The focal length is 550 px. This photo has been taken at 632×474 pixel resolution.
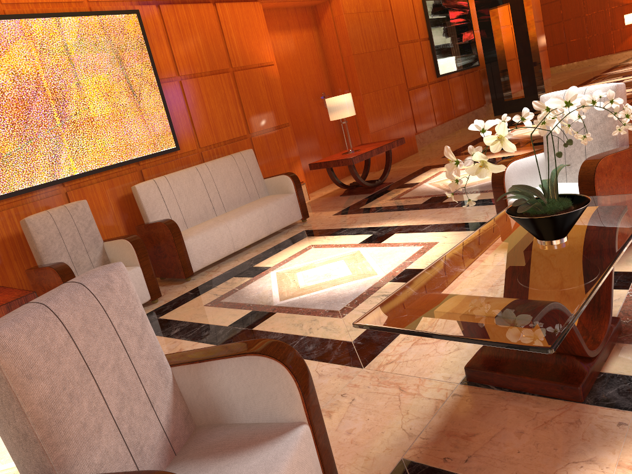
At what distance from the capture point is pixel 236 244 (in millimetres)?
5374

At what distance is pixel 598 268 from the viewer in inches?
76.7

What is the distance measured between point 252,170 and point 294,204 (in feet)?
2.08

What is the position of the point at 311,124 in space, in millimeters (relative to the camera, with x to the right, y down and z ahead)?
(-69, -1340, 8132)

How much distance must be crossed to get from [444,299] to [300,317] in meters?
1.62

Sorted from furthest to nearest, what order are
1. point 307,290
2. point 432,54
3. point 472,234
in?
point 432,54
point 307,290
point 472,234

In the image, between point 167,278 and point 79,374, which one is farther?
point 167,278

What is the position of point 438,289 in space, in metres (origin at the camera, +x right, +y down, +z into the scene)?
(0.47, 0.29, 2.11)

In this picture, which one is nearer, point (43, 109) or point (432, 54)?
point (43, 109)

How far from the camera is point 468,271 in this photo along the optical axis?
2.22m

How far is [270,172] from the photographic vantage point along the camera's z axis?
22.6 ft

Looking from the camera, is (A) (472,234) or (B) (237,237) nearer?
(A) (472,234)

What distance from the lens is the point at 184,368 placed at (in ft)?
5.91

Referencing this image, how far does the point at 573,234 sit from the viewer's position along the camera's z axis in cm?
234

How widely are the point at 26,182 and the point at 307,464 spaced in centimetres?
396

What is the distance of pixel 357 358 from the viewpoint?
279cm

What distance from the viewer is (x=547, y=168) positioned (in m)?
3.80

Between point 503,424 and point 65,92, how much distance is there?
14.8ft

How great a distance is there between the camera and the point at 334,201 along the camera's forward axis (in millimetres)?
6986

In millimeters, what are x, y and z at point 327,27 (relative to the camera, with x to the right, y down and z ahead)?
(172, -2824, 8230)

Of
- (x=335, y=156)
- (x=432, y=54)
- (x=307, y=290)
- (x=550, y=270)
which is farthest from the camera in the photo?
(x=432, y=54)

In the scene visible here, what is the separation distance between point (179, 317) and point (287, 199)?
87.6 inches

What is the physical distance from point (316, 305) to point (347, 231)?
5.93 feet
